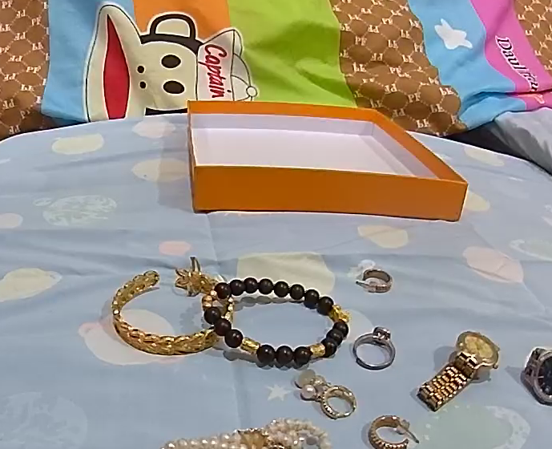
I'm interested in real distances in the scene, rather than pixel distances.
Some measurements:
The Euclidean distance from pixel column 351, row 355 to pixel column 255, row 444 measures 7.9 cm.
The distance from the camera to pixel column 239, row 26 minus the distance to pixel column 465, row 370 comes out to 41.4 cm.
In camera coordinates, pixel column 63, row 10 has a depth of 57.2 cm.
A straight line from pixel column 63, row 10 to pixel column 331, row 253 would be 50.7 cm long.
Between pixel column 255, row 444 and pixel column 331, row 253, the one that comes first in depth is pixel column 255, row 444.
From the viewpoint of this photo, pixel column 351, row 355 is 22.1 cm away.
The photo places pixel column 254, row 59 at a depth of 63.3 cm.
